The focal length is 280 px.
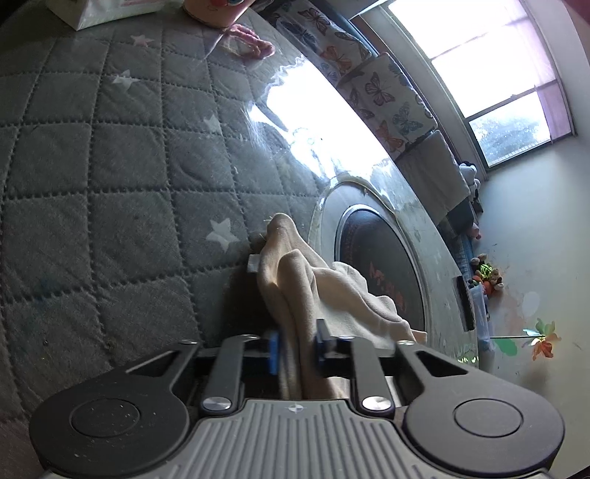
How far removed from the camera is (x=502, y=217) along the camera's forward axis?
2007 millimetres

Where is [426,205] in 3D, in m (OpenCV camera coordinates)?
(0.935, -0.386, 1.812)

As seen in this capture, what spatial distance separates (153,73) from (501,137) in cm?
319.4

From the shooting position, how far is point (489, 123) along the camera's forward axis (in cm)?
204.7

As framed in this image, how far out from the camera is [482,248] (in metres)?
2.022

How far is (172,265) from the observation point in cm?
14.4

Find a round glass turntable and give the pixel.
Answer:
(380, 258)

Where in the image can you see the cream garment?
(317, 295)

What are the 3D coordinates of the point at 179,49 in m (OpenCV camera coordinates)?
(-0.118, -0.209, 0.194)

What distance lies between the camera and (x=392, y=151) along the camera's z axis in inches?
64.40

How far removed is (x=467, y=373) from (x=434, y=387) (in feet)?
0.052

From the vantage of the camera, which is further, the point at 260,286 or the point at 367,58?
the point at 367,58

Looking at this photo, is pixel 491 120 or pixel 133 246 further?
pixel 491 120

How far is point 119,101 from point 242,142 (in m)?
0.113

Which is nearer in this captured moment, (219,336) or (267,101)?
(219,336)

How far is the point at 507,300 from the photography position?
5.187 ft

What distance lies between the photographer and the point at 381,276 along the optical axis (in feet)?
1.077

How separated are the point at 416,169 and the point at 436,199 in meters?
0.284

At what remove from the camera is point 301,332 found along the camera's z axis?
0.445 feet

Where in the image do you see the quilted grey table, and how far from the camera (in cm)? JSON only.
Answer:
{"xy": [111, 184], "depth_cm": 12.7}
